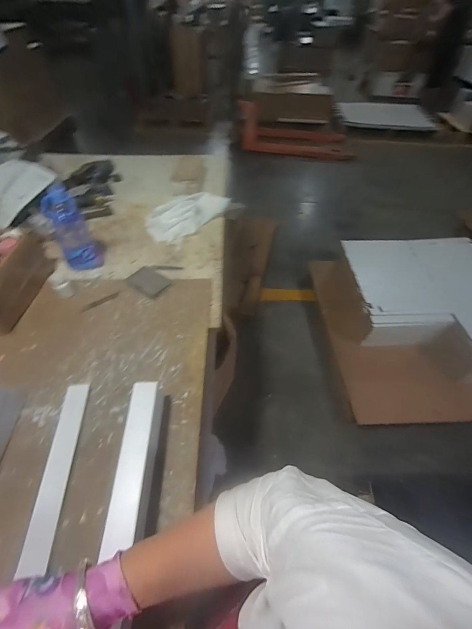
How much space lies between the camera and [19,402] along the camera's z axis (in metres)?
0.56

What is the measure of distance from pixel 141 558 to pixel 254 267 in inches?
80.04

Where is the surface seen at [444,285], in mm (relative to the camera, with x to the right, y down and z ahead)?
(1197, -169, 1610)

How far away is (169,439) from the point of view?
0.51 meters

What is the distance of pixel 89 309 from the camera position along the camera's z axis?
0.72 meters

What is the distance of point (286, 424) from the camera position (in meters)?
1.44

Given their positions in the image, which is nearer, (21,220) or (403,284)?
(21,220)

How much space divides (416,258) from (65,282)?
1.83 meters

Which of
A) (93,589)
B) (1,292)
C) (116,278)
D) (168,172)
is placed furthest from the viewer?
(168,172)

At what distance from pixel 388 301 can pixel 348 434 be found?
2.391 feet

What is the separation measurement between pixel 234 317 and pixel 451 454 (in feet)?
4.32

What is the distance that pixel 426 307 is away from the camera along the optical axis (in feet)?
5.07

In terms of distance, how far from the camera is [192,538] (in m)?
0.29

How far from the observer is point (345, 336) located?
1636 millimetres

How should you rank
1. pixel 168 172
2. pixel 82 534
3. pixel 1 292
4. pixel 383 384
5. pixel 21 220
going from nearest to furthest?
1. pixel 82 534
2. pixel 1 292
3. pixel 21 220
4. pixel 168 172
5. pixel 383 384

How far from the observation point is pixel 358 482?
1336 millimetres

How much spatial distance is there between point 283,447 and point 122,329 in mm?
1059

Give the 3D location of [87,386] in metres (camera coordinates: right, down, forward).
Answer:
(-0.303, 0.147, 0.576)

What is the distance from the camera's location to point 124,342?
25.83 inches

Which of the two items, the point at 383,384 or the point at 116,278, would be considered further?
the point at 383,384

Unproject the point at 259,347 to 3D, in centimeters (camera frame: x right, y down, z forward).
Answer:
(14.1, 19.6, 166.8)

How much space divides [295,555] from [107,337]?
0.59 metres

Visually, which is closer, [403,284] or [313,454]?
[313,454]
